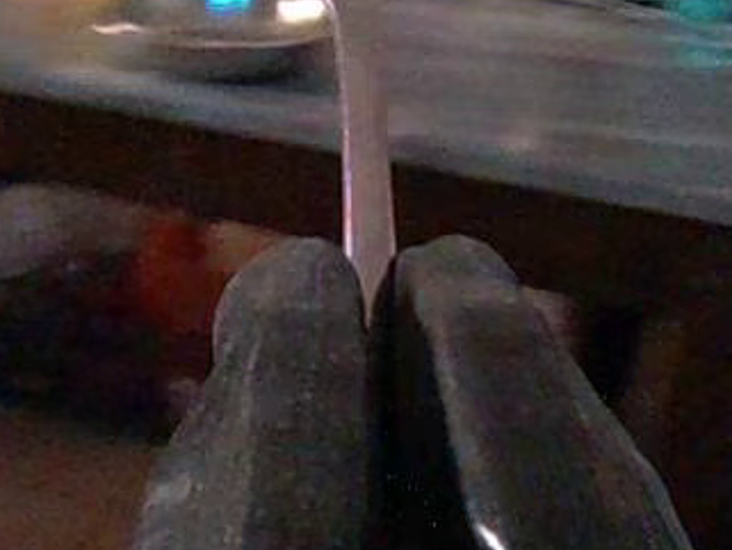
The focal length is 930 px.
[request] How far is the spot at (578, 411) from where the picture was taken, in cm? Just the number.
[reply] 6.8
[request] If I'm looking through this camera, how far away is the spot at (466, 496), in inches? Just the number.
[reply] 2.5
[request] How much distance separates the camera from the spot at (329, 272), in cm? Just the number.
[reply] 8.6
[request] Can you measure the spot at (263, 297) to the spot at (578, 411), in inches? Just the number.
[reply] 1.1
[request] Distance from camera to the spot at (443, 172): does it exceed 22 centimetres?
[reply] yes
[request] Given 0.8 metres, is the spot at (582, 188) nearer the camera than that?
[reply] yes
